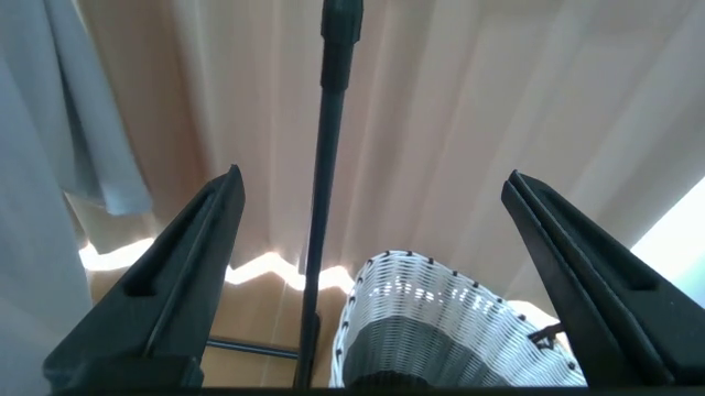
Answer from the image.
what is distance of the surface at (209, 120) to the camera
0.701m

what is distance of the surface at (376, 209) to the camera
0.828m

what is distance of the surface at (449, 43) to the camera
0.574m

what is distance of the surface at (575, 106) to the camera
0.629m

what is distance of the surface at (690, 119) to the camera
0.627m

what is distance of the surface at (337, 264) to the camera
0.969m

